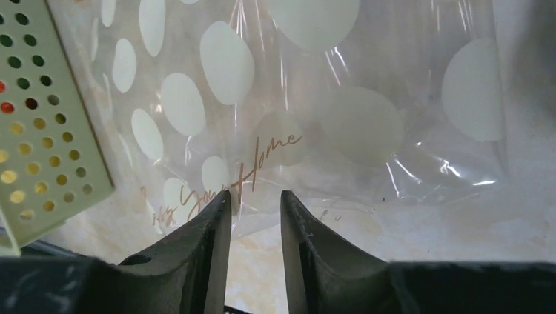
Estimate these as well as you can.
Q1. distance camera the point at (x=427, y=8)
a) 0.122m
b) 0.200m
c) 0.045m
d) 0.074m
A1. a

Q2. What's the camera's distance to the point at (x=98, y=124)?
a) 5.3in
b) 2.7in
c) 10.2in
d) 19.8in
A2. c

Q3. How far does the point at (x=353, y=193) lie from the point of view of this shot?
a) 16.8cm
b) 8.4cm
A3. a

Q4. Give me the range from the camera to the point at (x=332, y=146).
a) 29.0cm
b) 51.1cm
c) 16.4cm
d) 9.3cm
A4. c

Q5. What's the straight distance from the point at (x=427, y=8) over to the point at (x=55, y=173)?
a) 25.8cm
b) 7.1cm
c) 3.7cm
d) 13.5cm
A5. a

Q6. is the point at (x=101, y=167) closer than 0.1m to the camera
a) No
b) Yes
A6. a

